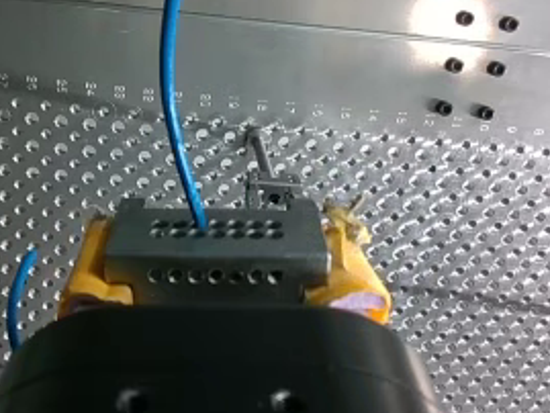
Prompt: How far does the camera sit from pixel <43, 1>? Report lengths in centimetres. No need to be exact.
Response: Approximately 39 cm

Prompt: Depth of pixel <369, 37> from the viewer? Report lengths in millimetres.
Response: Approximately 421 mm

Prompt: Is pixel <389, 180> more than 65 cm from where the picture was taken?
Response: No

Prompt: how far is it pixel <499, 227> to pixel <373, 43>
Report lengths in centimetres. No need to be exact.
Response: Approximately 18 cm

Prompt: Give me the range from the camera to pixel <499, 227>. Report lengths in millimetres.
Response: Approximately 489 mm

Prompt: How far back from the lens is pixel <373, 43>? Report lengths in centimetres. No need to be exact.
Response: Approximately 42 cm

